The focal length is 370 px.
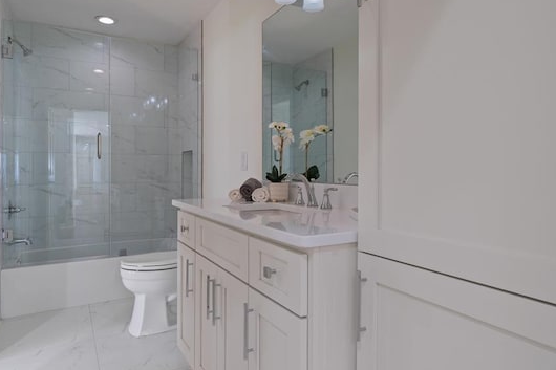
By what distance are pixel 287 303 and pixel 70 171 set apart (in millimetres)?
3097

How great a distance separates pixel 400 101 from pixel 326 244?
1.31 feet

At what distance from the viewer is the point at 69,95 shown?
11.1ft

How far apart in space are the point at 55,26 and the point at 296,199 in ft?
9.27

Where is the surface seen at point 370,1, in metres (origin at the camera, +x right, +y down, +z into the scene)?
(0.24, -0.48, 0.96)

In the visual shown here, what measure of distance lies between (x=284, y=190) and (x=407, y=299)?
3.94ft

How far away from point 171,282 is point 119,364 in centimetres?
57

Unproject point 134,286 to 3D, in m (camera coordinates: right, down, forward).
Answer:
(-0.93, 0.66, 2.41)

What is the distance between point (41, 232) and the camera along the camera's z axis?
3283 mm

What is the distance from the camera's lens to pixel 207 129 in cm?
314

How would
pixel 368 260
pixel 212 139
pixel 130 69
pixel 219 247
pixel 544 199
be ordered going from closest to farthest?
pixel 544 199 < pixel 368 260 < pixel 219 247 < pixel 212 139 < pixel 130 69

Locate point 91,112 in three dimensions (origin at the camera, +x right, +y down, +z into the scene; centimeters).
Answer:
(-175, -68, 345)

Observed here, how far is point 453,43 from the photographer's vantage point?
0.76 m

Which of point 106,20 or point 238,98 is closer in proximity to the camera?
point 238,98

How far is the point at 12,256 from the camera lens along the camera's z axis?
2882mm

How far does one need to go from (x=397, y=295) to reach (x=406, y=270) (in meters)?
0.07

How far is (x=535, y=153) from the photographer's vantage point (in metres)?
0.63

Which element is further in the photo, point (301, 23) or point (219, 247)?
point (301, 23)

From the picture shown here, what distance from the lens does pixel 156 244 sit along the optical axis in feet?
12.2

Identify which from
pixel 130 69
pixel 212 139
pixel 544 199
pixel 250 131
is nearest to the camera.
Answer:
pixel 544 199

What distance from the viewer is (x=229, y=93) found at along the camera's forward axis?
2.73 meters

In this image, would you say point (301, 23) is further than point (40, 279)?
No

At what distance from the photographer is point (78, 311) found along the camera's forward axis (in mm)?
2808
